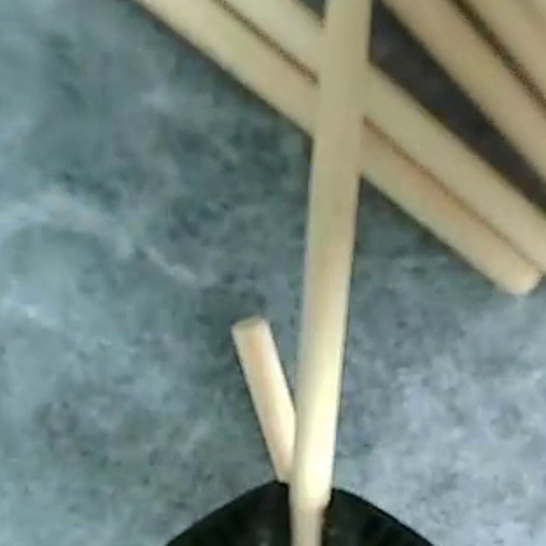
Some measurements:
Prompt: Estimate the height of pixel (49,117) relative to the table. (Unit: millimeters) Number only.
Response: 0

